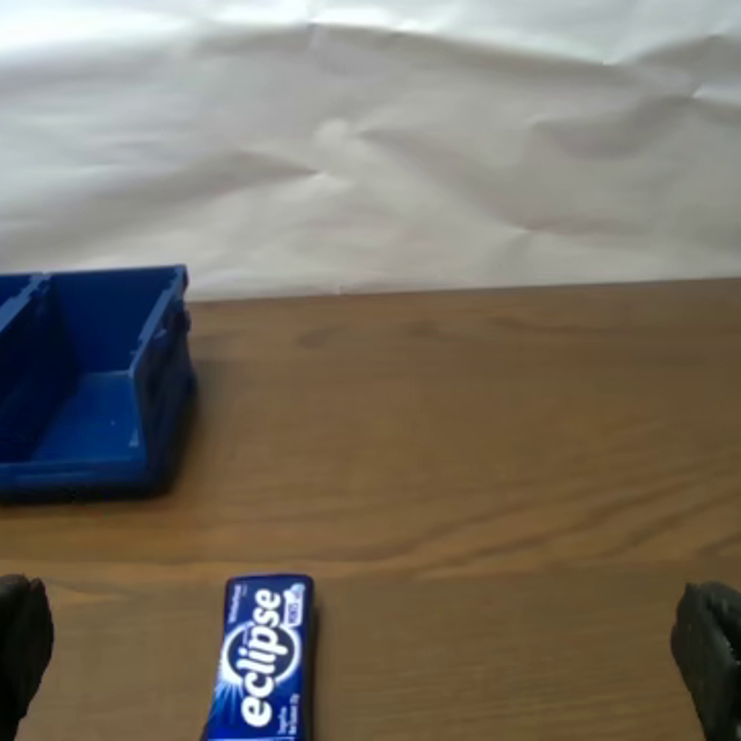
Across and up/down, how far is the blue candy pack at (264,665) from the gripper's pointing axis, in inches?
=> Left 1.7 inches, then down 5.8 inches.
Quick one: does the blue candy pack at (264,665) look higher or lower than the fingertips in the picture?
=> Lower.
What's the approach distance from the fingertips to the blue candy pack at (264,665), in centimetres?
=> 10.1 centimetres.
